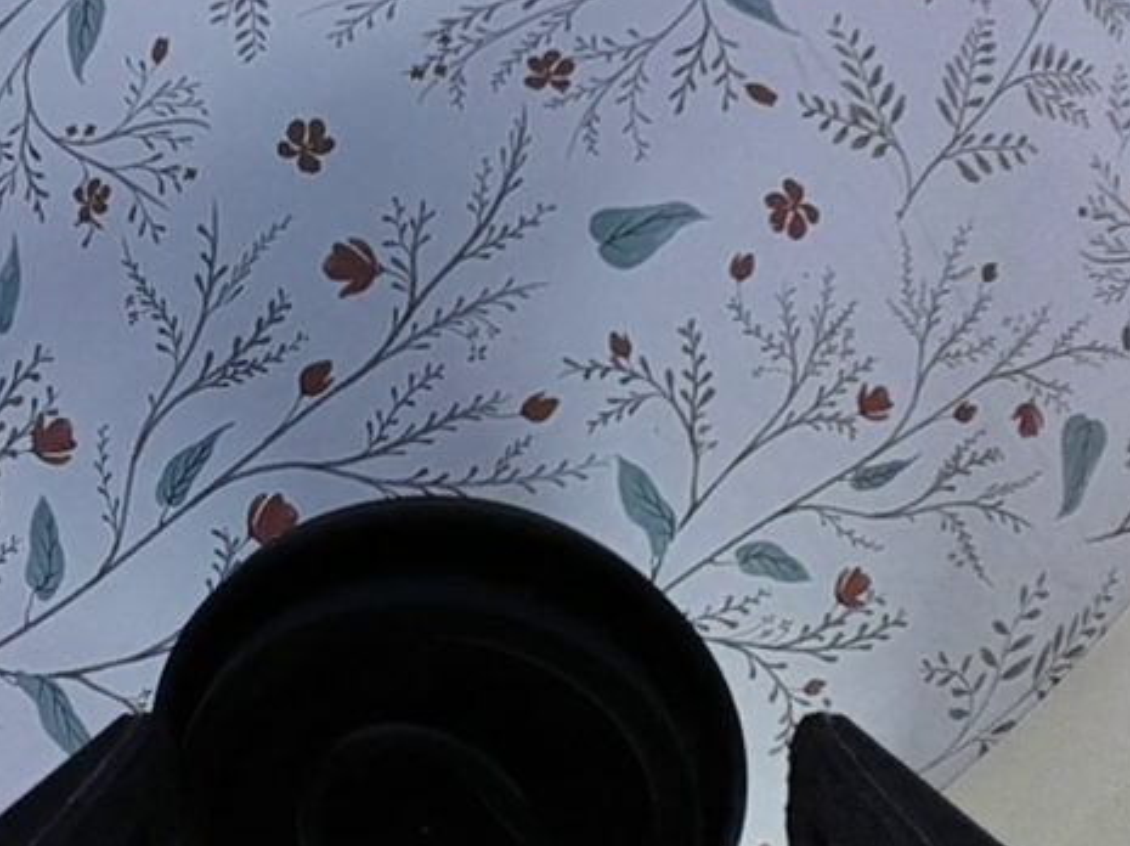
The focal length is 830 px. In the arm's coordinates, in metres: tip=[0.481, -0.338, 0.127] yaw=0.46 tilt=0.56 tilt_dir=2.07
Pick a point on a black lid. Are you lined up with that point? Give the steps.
Black lid: pixel (450, 725)
Where the gripper would land: (482, 752)
Error right in the picture ≈ -0.004 m
Error up in the picture ≈ 0.004 m
Picture right, in the arm's axes = (cos(yaw), sin(yaw)) = (cos(0.46), sin(0.46)) = (0.896, 0.444)
Picture up, in the arm's axes = (-sin(yaw), cos(yaw)) = (-0.444, 0.896)
Move = error right * picture right + error up * picture up = -0.004 * (0.896, 0.444) + 0.004 * (-0.444, 0.896) = (-0.005, 0.002) m
Target = tip + move = (0.481, -0.338) + (-0.005, 0.002) = (0.476, -0.336) m
Length of the move = sqrt((-0.005)^2 + 0.002^2) = 0.005 m
Lined up (within 0.02 m)? 0.005 < 0.02, so yes
